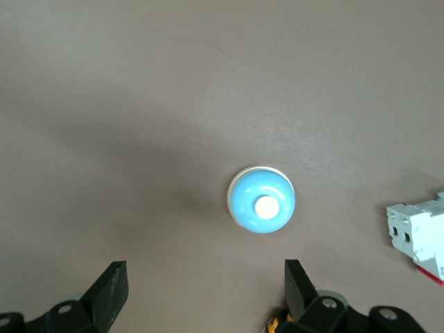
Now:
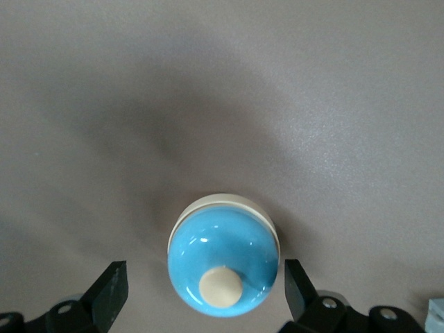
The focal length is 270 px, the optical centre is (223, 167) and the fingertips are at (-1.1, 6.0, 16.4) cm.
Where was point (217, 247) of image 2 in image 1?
[260, 189]
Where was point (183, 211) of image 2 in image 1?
[232, 181]
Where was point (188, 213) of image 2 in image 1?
[237, 178]
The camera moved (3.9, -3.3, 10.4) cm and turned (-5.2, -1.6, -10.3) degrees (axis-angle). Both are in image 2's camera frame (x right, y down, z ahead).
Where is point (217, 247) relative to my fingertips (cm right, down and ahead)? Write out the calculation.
In image 1: (260, 189)
Lens distortion: small
Without the rotation = (260, 189) rotated by (5.2, 1.6, 10.3) degrees = (265, 172)
Parallax in y = 172 - 247 = -75 px
Pixels from centre = 172 - 167 = 5 px
Depth = (focal length · move down - pixels from centre · move ahead) / parallax = (270 · (-3.3) - 5 · 10.4) / (-75) = (-891 - 52) / (-75) = -943 / (-75) = 12.6 cm
Right of the camera = (x - centre x) · depth / focal length = (217 - 223) · 12.6 / 270 = -0.3 cm
Down from the camera = (y - centre y) · depth / focal length = (247 - 167) · 12.6 / 270 = 3.7 cm
From the fingertips = (right, down, depth) - fingertips = (-0.3, 3.7, 12.6) - (-1.1, 6.0, 16.4) = (0.8, -2.3, -3.8) cm
Between the fingers? no
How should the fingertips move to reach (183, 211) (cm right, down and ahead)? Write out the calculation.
In image 1: (232, 181)
Lens distortion: small
Without the rotation = (232, 181) rotated by (5.2, 1.6, 10.3) degrees = (239, 159)
Parallax in x = 239 - 183 = 56 px
Pixels from centre = 239 - 223 = 16 px
Depth = (focal length · move right - pixels from centre · move ahead) / parallax = (270 · 3.9 - 16 · 10.4) / 56 = (1053 - 166.4) / 56 = 886.6 / 56 = 15.8 cm
Right of the camera = (x - centre x) · depth / focal length = (183 - 223) · 15.8 / 270 = -2.3 cm
Down from the camera = (y - centre y) · depth / focal length = (211 - 167) · 15.8 / 270 = 2.6 cm
From the fingertips = (right, down, depth) - fingertips = (-2.3, 2.6, 15.8) - (-1.1, 6.0, 16.4) = (-1.2, -3.4, -0.6) cm
Between the fingers? no
